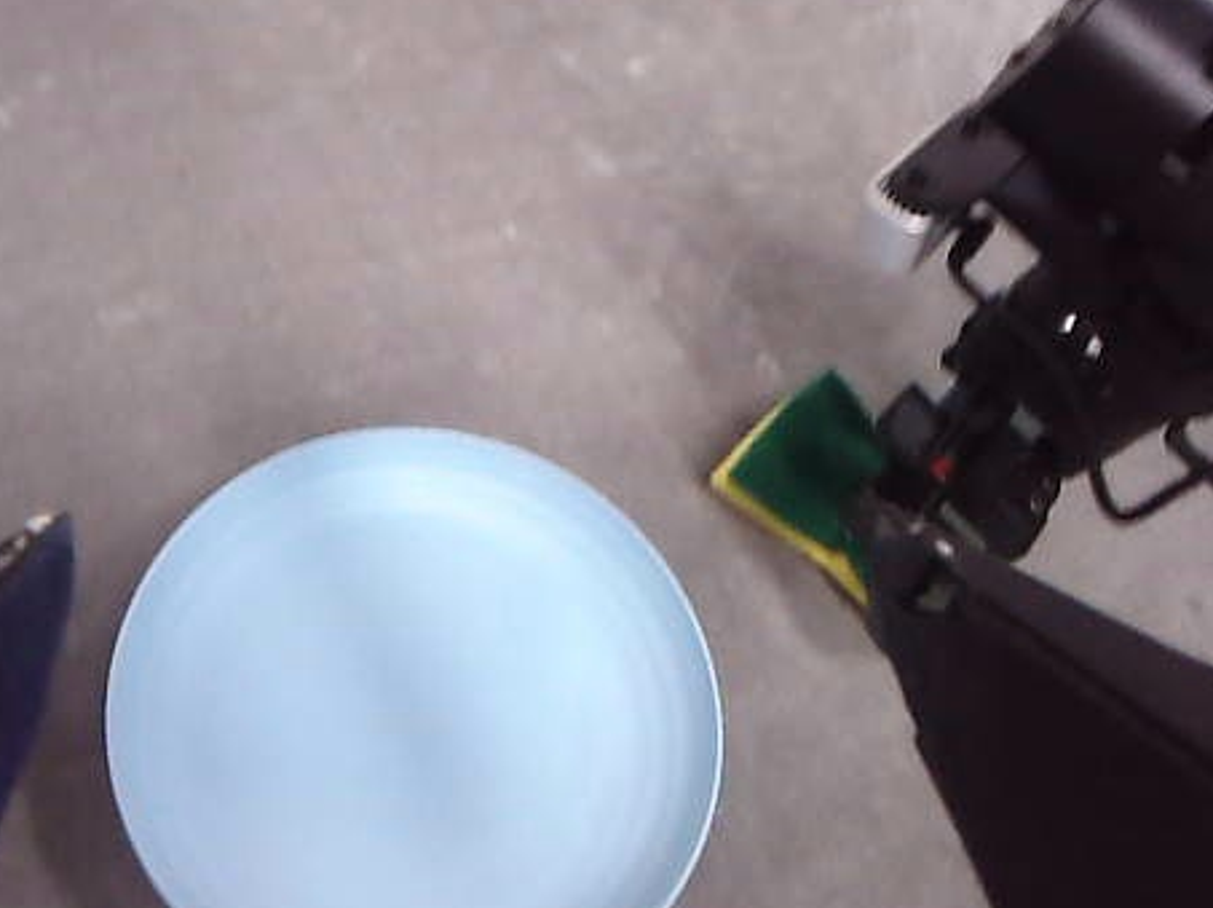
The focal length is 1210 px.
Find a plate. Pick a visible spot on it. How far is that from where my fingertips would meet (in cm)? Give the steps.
Where the fingertips would meet: at (472, 553), depth ≈ 13.3 cm
Plate: at (413, 700), depth ≈ 8.9 cm
Ahead = object depth - fingertip depth = 8.9 - 13.3 = -4.4 cm
Right of the fingertips ≈ -0.4 cm
Down from the fingertips ≈ 0.2 cm
Distance = √(ahead² + right² + down²) = √((-4.4)² + (-0.4)² + 0.2²) = 4.4 cm
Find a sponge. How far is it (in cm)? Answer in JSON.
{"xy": [801, 467], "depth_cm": 48.6}
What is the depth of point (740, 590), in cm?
47.9
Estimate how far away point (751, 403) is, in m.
0.54
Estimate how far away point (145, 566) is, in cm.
44.1
